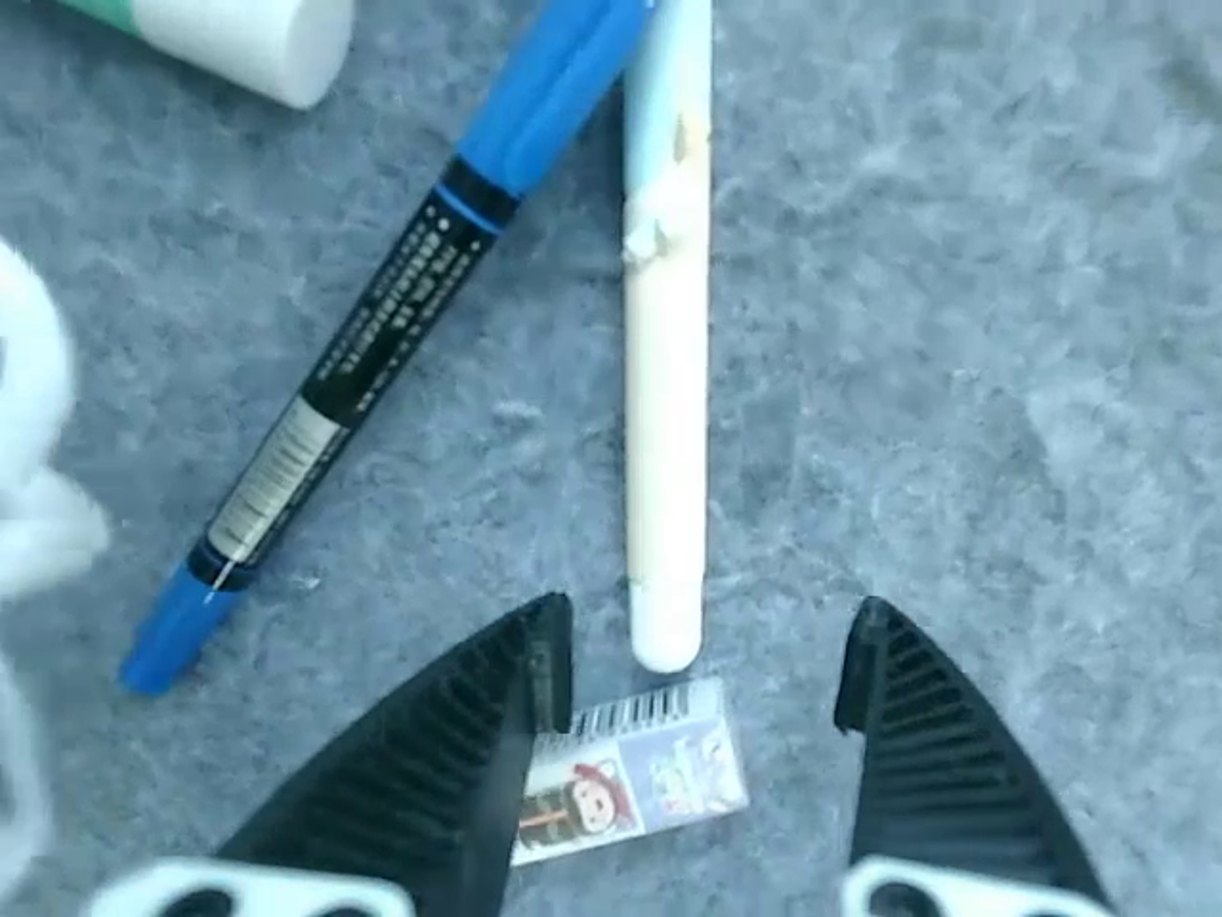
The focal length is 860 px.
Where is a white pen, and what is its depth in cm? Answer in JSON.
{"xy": [669, 81], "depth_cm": 11.9}
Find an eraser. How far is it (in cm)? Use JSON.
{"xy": [646, 763], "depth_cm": 13.0}
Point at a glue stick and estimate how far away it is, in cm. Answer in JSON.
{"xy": [281, 48], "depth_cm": 11.3}
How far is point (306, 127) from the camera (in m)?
0.130
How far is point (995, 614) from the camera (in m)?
0.138
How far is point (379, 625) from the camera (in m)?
0.143
